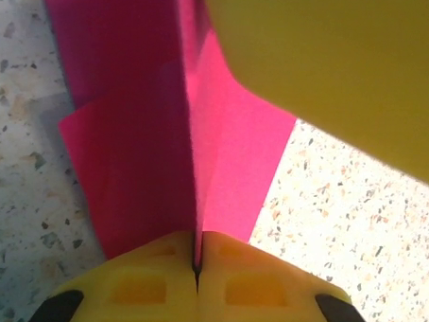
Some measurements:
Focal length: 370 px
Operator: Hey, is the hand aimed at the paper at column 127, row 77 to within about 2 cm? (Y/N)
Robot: N
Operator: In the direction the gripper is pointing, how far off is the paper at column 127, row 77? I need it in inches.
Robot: The paper at column 127, row 77: 0.4 in.
